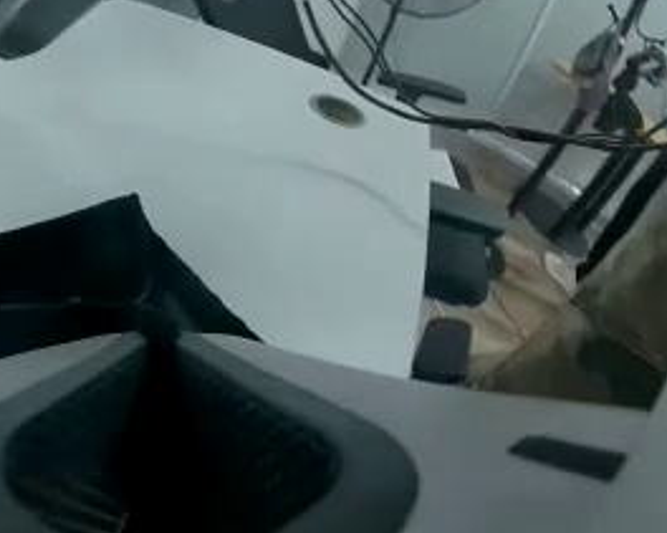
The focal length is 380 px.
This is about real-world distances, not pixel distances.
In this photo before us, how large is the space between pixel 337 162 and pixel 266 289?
16.9 cm

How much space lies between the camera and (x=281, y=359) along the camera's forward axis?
0.105 m

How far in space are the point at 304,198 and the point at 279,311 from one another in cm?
10.9

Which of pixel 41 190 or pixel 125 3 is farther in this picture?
pixel 125 3

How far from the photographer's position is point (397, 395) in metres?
0.092

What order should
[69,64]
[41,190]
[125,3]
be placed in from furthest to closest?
[125,3] > [69,64] > [41,190]

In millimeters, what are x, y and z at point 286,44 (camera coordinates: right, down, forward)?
(-75, -499, 790)

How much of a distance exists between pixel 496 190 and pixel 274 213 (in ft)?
8.308

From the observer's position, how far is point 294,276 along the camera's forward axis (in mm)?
256

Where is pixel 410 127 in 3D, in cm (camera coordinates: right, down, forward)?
(10.2, -16.4, 47.9)

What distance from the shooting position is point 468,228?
0.648m

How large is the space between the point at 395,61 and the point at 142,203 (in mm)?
2587

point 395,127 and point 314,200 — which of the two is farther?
point 395,127

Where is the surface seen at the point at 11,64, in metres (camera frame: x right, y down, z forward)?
(-0.306, -0.191, 0.245)

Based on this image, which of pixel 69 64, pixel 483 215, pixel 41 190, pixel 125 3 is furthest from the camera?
pixel 483 215

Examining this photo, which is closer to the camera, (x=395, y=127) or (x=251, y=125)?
(x=251, y=125)

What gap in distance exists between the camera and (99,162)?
0.763 feet

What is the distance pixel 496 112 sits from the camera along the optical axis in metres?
2.717

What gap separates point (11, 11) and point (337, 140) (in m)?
0.330

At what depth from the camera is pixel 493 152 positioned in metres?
2.956

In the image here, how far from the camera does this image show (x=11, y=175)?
0.188m

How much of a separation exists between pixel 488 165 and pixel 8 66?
2.906 meters

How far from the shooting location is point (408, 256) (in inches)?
12.55
